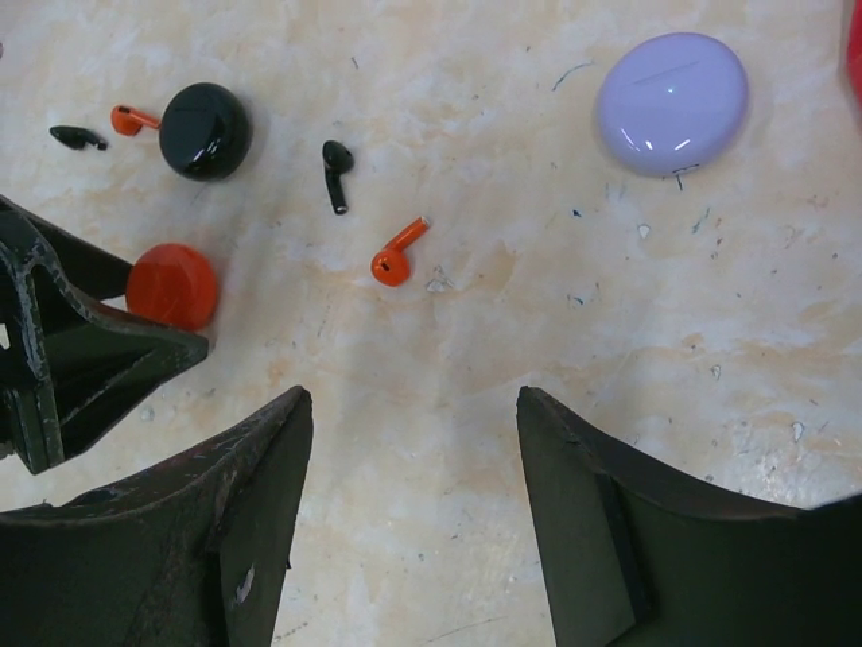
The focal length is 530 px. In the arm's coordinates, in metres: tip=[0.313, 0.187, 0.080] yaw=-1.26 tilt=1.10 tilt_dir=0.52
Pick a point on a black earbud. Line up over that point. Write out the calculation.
Black earbud: pixel (337, 155)
Where the gripper would land: (480, 407)
Offset right in the image ≈ -0.060 m
Offset up in the image ≈ 0.111 m
Image right, in the arm's axes = (cos(yaw), sin(yaw)) = (cos(-1.26), sin(-1.26)) = (0.306, -0.952)
Image up, in the arm's axes = (-sin(yaw), cos(yaw)) = (0.952, 0.306)
Move = offset right × image right + offset up × image up = -0.060 × (0.306, -0.952) + 0.111 × (0.952, 0.306) = (0.087, 0.091) m
Goal = tip + move = (0.313, 0.187) + (0.087, 0.091) = (0.400, 0.278) m
Length of the move = √(0.087² + 0.091²) = 0.126 m
Lined up before moving (within 0.02 m)? 0.126 ≥ 0.02, so no
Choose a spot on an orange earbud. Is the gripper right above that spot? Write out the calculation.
Orange earbud: pixel (391, 266)
Where the gripper would land: (480, 407)
Offset right in the image ≈ -0.034 m
Offset up in the image ≈ 0.058 m
Image right, in the arm's axes = (cos(yaw), sin(yaw)) = (cos(-1.26), sin(-1.26)) = (0.306, -0.952)
Image up, in the arm's axes = (-sin(yaw), cos(yaw)) = (0.952, 0.306)
Move = offset right × image right + offset up × image up = -0.034 × (0.306, -0.952) + 0.058 × (0.952, 0.306) = (0.045, 0.050) m
Goal = tip + move = (0.313, 0.187) + (0.045, 0.050) = (0.358, 0.237) m
Length of the move = √(0.045² + 0.050²) = 0.067 m
Lined up (within 0.02 m)? 0.067 ≥ 0.02, so no
